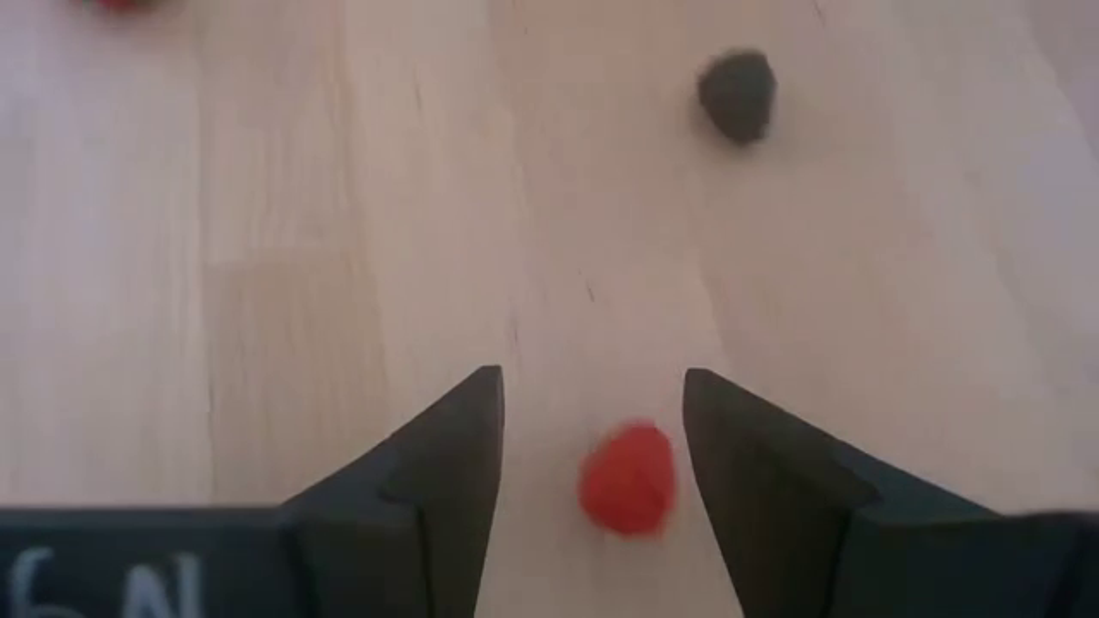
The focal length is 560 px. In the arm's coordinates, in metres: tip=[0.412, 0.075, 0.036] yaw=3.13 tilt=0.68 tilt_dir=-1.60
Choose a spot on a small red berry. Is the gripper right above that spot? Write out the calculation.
Small red berry: pixel (627, 478)
Spot straight below the gripper: (586, 424)
Offset right in the image ≈ 0.008 m
Offset up in the image ≈ -0.014 m
Image right, in the arm's axes = (cos(yaw), sin(yaw)) = (cos(3.13), sin(3.13)) = (-1.000, 0.012)
Image up, in the arm's axes = (-sin(yaw), cos(yaw)) = (-0.012, -1.000)
Move = offset right · image right + offset up · image up = 0.008 · (-1.000, 0.012) + (-0.014) · (-0.012, -1.000) = (-0.008, 0.014) m
New position = tip + move = (0.412, 0.075) + (-0.008, 0.014) = (0.404, 0.089) m
Distance to move = √((-0.008)² + 0.014²) = 0.016 m
Lined up (within 0.02 m)? 0.016 < 0.02, so yes
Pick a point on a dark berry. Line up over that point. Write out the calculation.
Dark berry: pixel (739, 95)
Spot straight below the gripper: (586, 424)
Offset right in the image ≈ 0.046 m
Offset up in the image ≈ 0.095 m
Image right, in the arm's axes = (cos(yaw), sin(yaw)) = (cos(3.13), sin(3.13)) = (-1.000, 0.012)
Image up, in the arm's axes = (-sin(yaw), cos(yaw)) = (-0.012, -1.000)
Move = offset right · image right + offset up · image up = 0.046 · (-1.000, 0.012) + 0.095 · (-0.012, -1.000) = (-0.047, -0.094) m
New position = tip + move = (0.412, 0.075) + (-0.047, -0.094) = (0.365, -0.019) m
Distance to move = √((-0.047)² + (-0.094)²) = 0.105 m
Lined up before moving (within 0.02 m)? 0.105 ≥ 0.02, so no
